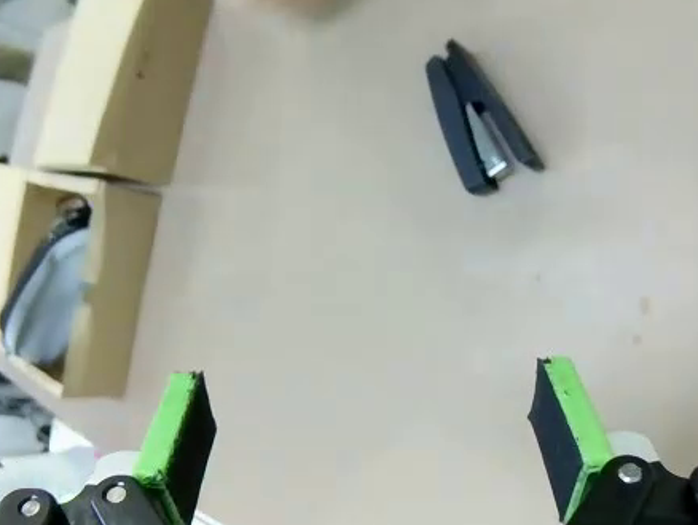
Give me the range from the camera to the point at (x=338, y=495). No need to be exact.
469 mm
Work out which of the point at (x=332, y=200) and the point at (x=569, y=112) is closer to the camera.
the point at (x=569, y=112)
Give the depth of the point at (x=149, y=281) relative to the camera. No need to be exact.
635 mm
